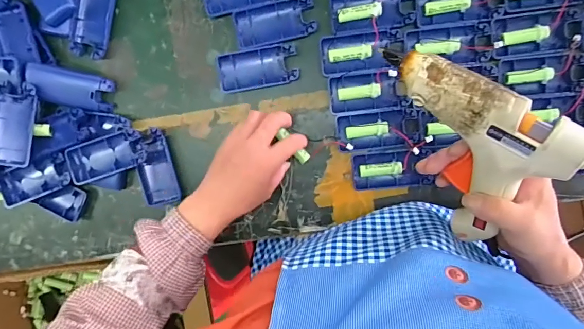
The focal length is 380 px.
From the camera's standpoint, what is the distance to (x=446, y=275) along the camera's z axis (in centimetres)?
27.4

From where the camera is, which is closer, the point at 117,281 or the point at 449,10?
the point at 117,281

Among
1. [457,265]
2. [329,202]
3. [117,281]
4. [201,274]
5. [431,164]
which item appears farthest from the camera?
[329,202]

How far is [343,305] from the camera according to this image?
0.862ft

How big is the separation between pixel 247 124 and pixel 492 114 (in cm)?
24.3

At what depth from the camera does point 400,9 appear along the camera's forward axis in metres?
0.43

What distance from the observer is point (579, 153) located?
0.24m

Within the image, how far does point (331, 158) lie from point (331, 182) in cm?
2.9

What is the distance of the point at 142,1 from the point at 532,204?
468 mm

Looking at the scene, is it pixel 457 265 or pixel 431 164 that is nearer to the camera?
pixel 457 265

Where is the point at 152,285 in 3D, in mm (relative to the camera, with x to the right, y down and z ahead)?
(-138, 120, 379)

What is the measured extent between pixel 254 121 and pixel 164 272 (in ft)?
0.58

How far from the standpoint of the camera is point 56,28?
18.55 inches

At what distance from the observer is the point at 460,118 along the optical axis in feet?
0.93

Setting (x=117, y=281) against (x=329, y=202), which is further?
(x=329, y=202)

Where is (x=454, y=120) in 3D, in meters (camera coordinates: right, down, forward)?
(0.125, -0.034, 0.288)

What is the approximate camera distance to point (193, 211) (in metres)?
0.40

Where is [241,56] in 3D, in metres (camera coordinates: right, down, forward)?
(-0.059, -0.127, 0.457)

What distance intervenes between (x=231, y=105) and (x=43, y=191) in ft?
0.83

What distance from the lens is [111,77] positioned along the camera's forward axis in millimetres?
486

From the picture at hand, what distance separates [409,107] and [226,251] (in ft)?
2.17

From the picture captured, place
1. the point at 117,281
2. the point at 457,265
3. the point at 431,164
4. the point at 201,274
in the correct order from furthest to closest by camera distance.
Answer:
the point at 201,274 > the point at 117,281 > the point at 431,164 > the point at 457,265

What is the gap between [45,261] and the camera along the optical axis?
52.2 cm
